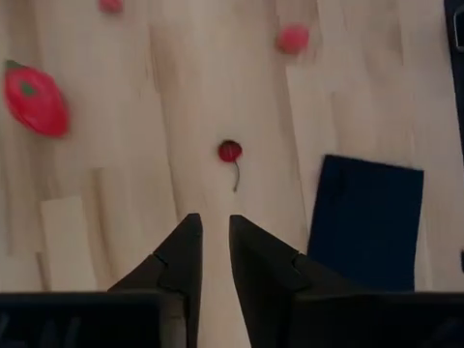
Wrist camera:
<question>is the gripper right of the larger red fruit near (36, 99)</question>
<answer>Yes.</answer>
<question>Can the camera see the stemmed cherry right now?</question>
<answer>Yes.</answer>
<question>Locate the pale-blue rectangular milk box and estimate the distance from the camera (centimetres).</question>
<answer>Not in this picture.</answer>
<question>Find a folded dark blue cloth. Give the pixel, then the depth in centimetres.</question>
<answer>(365, 221), 33.4 cm</answer>
